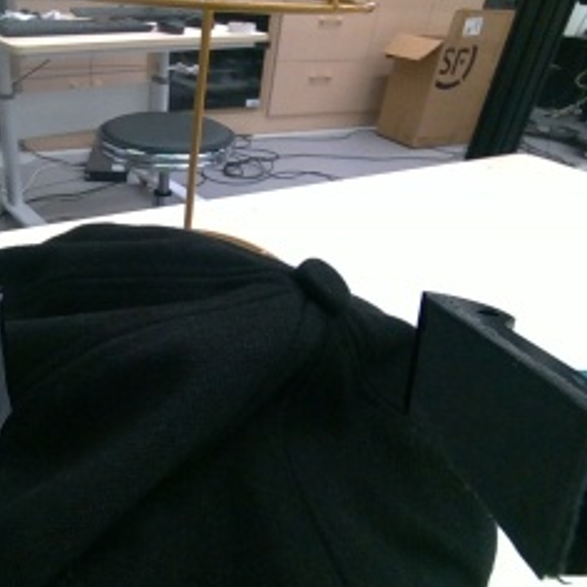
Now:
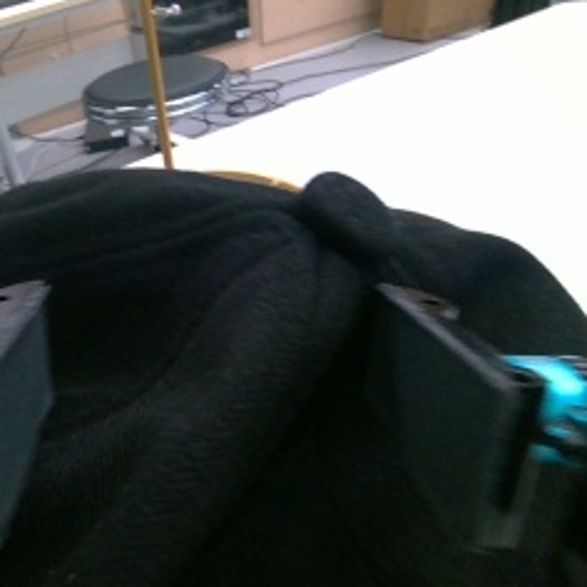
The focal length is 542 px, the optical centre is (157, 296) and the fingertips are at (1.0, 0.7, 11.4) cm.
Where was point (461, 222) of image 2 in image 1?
[387, 309]
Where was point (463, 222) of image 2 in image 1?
[389, 309]
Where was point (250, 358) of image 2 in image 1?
[211, 382]
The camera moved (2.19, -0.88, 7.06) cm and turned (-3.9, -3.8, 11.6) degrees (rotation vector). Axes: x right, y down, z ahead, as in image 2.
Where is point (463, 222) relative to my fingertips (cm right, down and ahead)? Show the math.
Match in image 1: (389, 309)
Lens distortion: small, but the shift is too small to rely on once the turn is undone
Estimated depth ≈ 28.0 cm
Right of the camera ≈ 16.0 cm
Down from the camera ≈ -3.8 cm
Offset = (right, down, depth) − fingertips = (16.0, -3.8, 28.0) − (1.0, 0.7, 11.4) = (15.0, -4.5, 16.6) cm
Between the fingers? no
